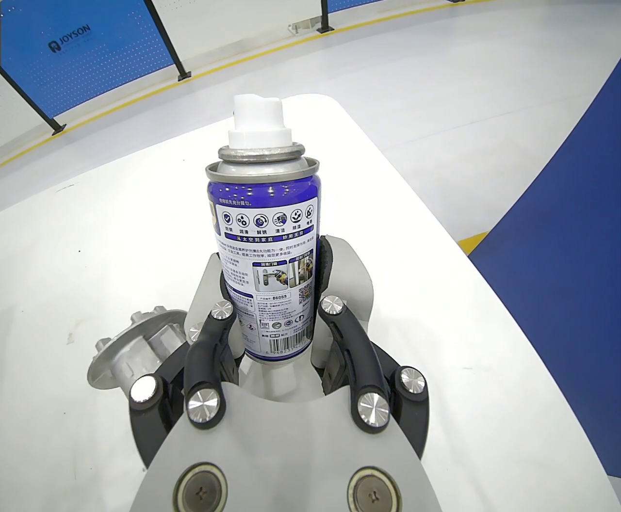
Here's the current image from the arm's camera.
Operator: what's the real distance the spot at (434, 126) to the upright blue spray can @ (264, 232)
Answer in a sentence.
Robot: My estimate is 1.48 m.
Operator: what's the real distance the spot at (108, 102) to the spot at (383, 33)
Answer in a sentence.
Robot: My estimate is 2.54 m.
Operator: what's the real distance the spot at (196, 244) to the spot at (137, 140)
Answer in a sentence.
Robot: My estimate is 1.96 m.
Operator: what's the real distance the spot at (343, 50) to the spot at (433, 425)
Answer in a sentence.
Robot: My estimate is 2.41 m.
